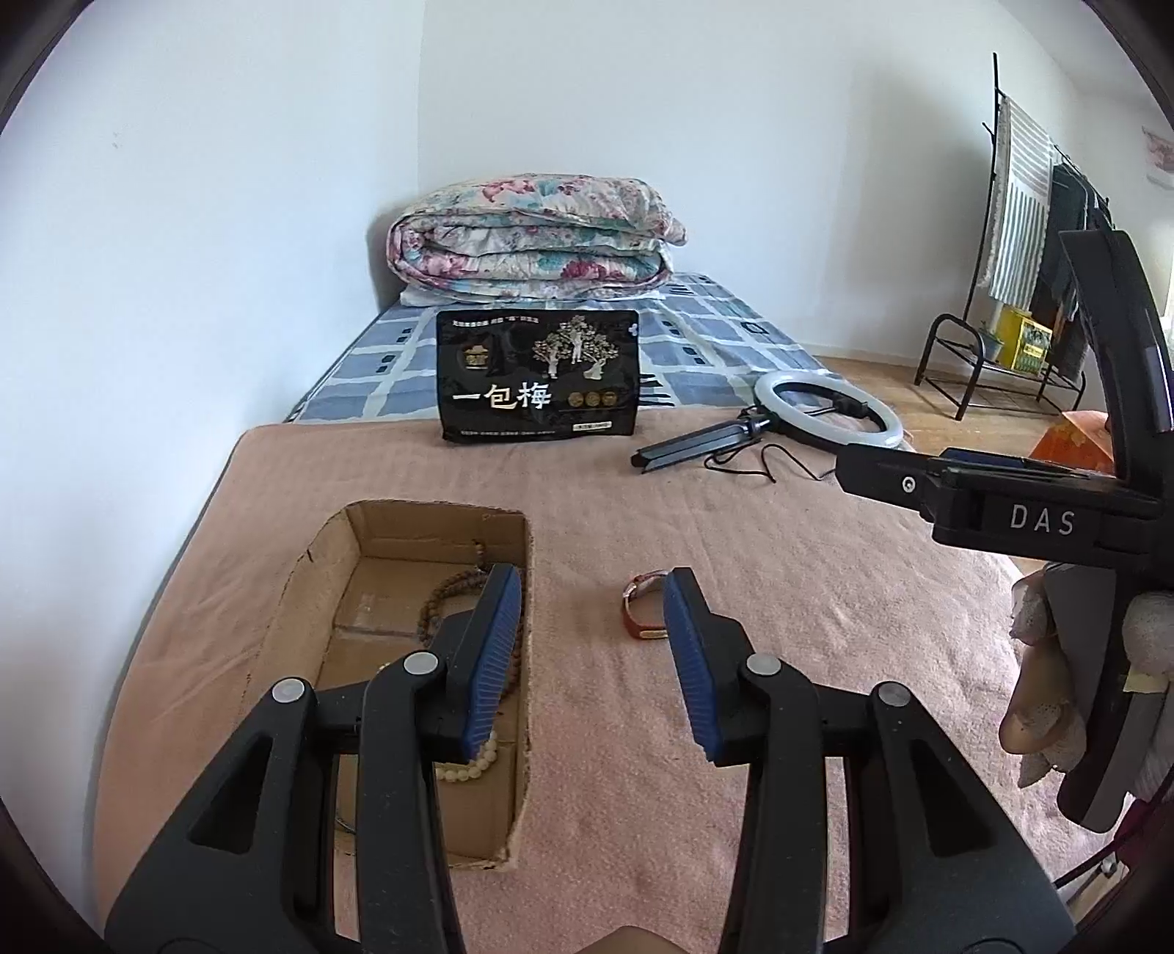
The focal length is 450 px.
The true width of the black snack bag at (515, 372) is 0.15 m.
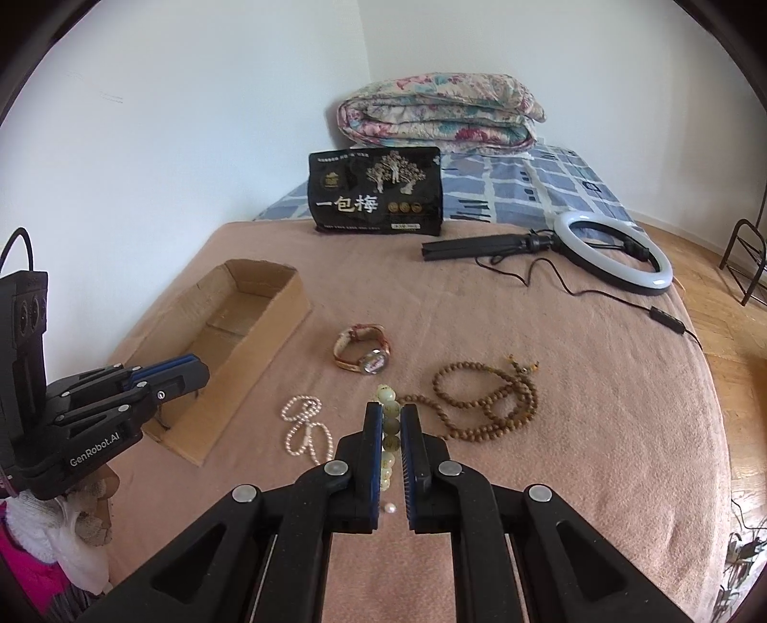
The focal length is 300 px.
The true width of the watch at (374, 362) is 0.06 m.
